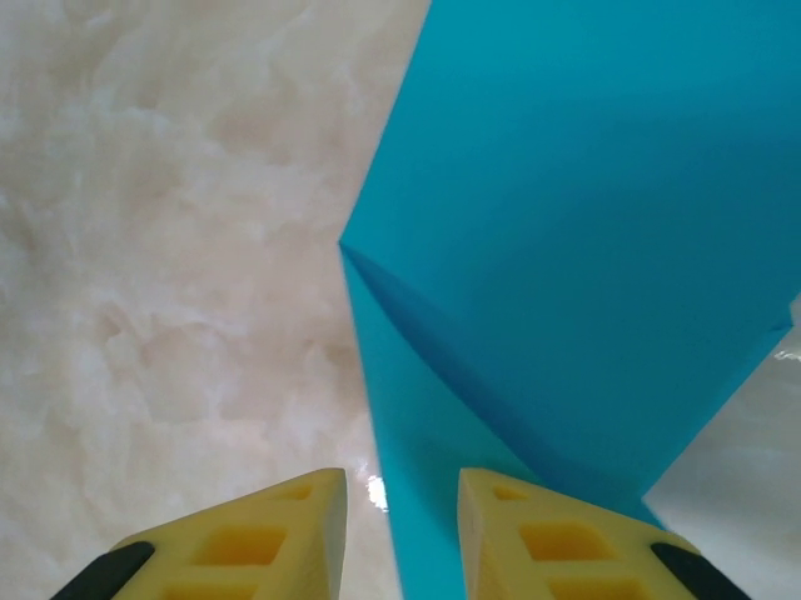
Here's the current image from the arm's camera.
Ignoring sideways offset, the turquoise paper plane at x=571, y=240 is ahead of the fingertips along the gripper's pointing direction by 3.6 centimetres.
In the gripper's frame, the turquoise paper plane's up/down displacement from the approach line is 3.8 centimetres up.
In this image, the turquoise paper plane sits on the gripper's right.
